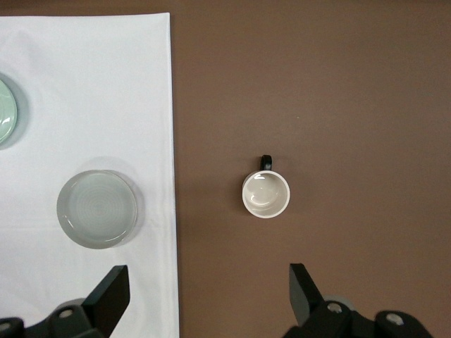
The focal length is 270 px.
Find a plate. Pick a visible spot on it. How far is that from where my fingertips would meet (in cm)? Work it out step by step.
Where the fingertips would meet: pixel (209, 269), depth ~ 16.4 cm
Plate: pixel (96, 204), depth ~ 63.0 cm
Forward = object depth - fingertip depth = 63.0 - 16.4 = 46.6 cm
Right of the fingertips ~ -29.3 cm
Down from the fingertips ~ 2.0 cm
Total distance = sqrt(forward**2 + right**2 + down**2) = sqrt(46.6**2 + (-29.3)**2 + 2.0**2) = 55.1 cm
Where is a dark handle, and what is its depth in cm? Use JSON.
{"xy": [266, 161], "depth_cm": 58.9}
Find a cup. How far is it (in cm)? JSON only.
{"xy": [265, 188], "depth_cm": 62.3}
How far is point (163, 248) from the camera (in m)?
0.64
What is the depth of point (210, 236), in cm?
63.9
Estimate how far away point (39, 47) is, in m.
0.62
